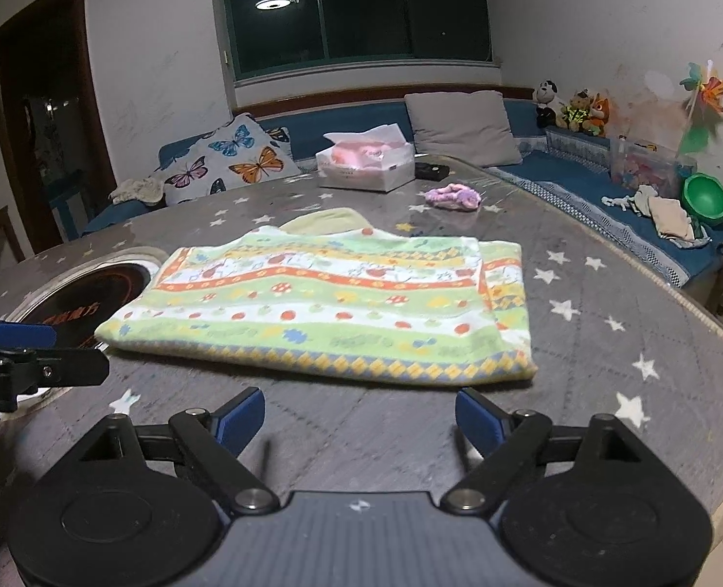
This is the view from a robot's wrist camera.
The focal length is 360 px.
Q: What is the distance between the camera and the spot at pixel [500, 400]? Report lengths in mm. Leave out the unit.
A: 178
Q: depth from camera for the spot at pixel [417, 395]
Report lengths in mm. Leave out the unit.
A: 189
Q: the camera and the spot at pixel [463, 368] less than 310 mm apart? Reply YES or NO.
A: YES
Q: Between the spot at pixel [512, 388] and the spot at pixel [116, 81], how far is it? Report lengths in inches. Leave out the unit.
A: 92
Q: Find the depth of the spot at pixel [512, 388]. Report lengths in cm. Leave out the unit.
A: 18
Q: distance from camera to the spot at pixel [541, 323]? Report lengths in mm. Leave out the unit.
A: 226
